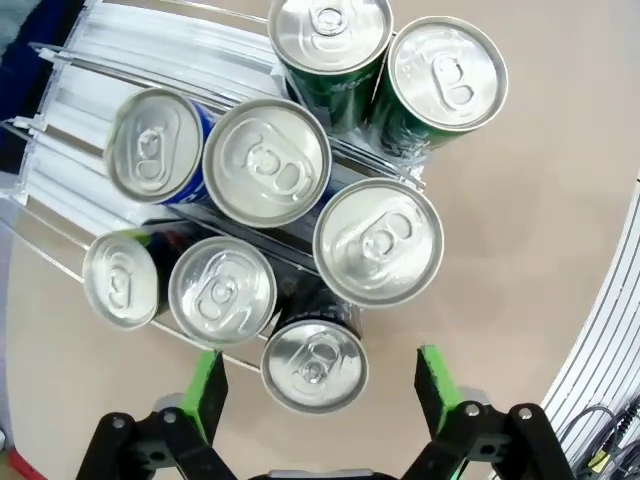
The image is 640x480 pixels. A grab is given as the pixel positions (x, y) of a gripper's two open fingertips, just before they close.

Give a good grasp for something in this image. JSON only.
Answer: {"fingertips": [[242, 87], [278, 257]]}

